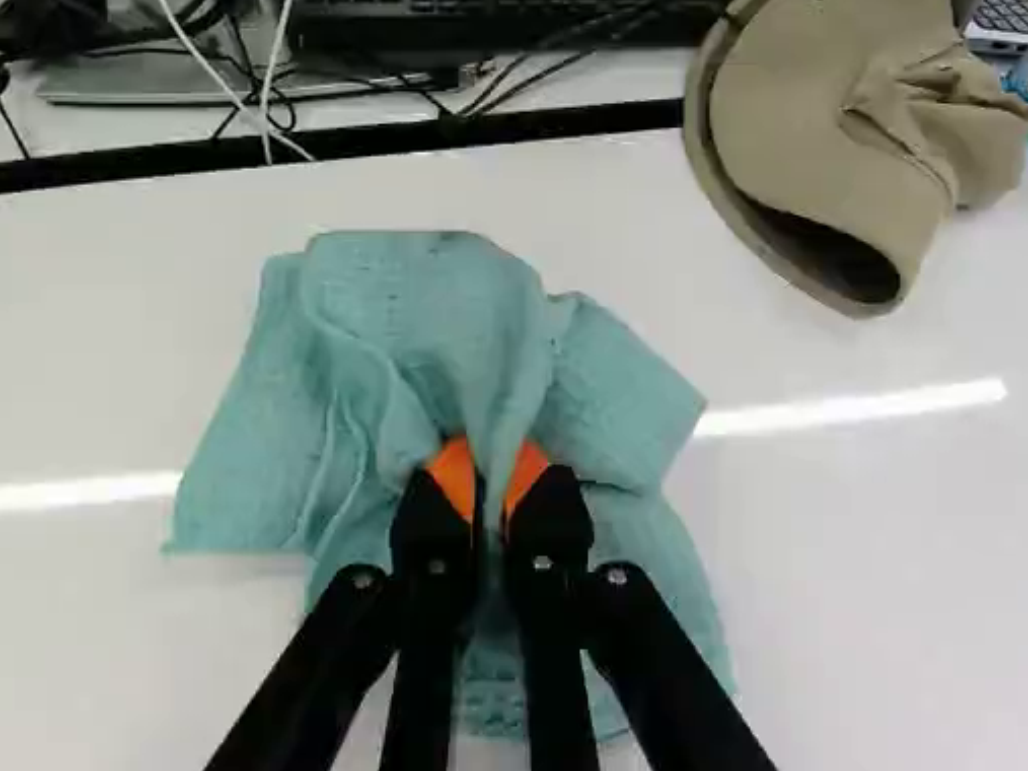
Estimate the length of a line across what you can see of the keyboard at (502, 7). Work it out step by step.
True size ≈ 32.3 cm
Edges: (292, 10), (726, 5)
Size in pixels = sqrt((726 - 292)^2 + (10 - 5)^2) = 434 px
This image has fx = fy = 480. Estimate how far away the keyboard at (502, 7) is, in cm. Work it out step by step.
Distance from the camera = focal length * true size / size in pixels = 480 * 32.3 / 434 = 35.7 cm
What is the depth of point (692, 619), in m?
0.161
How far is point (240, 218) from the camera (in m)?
0.296
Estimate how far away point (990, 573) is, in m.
0.193
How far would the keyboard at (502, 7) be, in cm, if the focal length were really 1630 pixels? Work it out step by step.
Distance from the camera = focal length * true size / size in pixels = 1630 * 32.3 / 434 = 121.3 cm
